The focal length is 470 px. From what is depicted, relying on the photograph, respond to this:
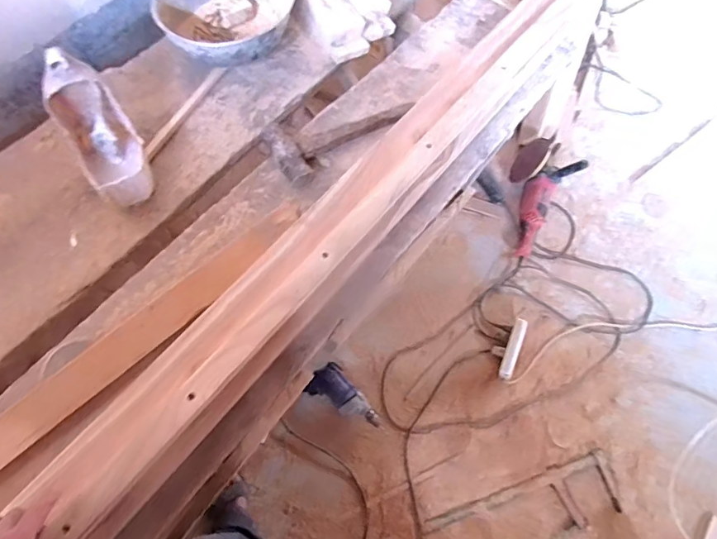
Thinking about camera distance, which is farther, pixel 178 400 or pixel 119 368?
pixel 119 368

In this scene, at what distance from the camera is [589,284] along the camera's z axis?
1.789 m

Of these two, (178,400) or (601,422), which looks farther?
(601,422)

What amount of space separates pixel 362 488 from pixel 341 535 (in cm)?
13.2

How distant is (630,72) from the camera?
2.167 metres

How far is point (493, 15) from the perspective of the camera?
45.97 inches

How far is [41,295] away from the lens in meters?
0.723

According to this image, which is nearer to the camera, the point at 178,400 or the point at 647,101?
the point at 178,400

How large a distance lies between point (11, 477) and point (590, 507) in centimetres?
147.9

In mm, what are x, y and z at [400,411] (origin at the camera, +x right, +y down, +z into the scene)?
(118, 431, 1458)

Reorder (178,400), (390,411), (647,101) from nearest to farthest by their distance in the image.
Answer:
1. (178,400)
2. (390,411)
3. (647,101)

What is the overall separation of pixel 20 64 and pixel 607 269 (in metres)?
1.851

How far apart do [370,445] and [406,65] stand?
1.016m

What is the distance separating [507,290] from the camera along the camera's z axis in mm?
1696

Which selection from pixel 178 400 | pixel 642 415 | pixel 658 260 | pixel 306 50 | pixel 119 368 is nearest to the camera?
pixel 178 400

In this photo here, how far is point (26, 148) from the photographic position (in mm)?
815

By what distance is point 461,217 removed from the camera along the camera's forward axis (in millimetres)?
1757

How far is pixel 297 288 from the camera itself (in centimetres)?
69.2

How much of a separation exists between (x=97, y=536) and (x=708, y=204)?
2.289 meters

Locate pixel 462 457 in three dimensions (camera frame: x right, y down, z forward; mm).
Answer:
(302, 561, 1451)

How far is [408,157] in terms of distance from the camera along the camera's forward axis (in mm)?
829

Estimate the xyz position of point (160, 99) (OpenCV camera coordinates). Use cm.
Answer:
(-39.0, -33.2, 89.4)

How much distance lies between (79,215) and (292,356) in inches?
17.90
